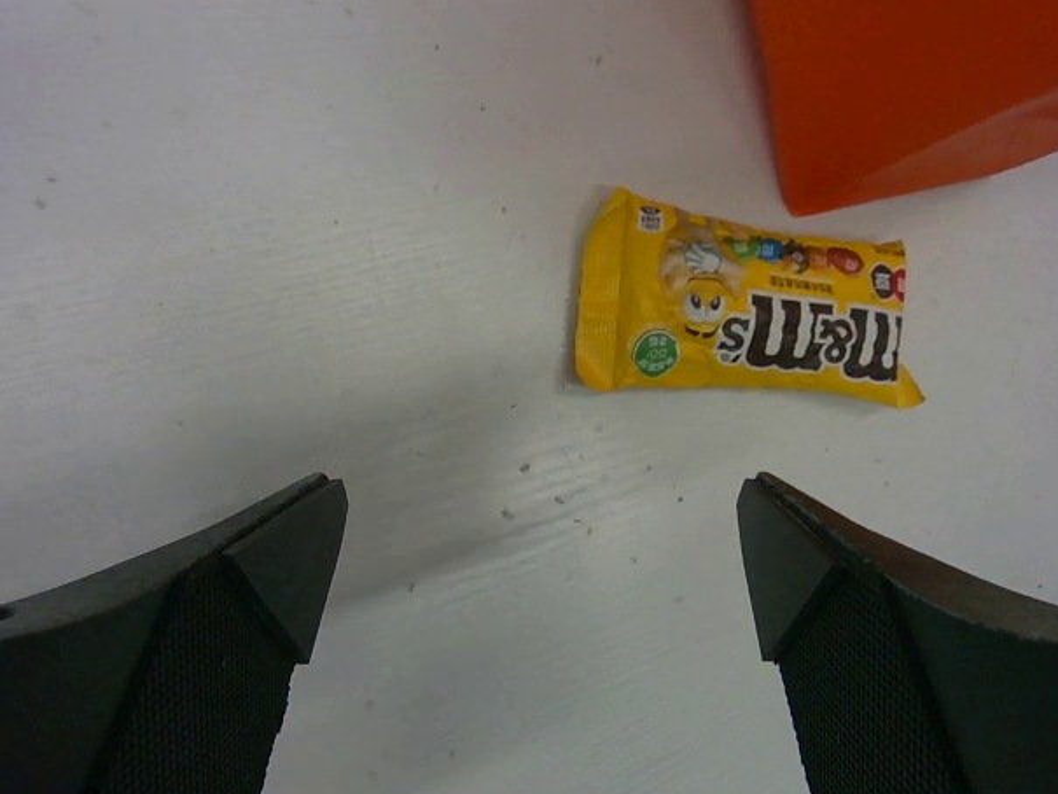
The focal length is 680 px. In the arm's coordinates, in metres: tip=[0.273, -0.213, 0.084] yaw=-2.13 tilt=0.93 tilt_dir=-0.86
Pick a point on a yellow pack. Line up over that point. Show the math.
Yellow pack: pixel (693, 299)
Going straight down, the gripper lands at: (461, 497)
Gap right in the image ~ 0.069 m
Gap up in the image ~ 0.062 m
Image right, in the arm's axes = (cos(yaw), sin(yaw)) = (cos(-2.13), sin(-2.13)) = (-0.531, -0.848)
Image up, in the arm's axes = (-sin(yaw), cos(yaw)) = (0.848, -0.531)
Move = gap right * image right + gap up * image up = 0.069 * (-0.531, -0.848) + 0.062 * (0.848, -0.531) = (0.016, -0.091) m
New position = tip + move = (0.273, -0.213) + (0.016, -0.091) = (0.289, -0.304) m
Distance to move = sqrt(0.016**2 + (-0.091)**2) = 0.092 m
Already lined up (within 0.02 m)? 0.092 >= 0.02, so no
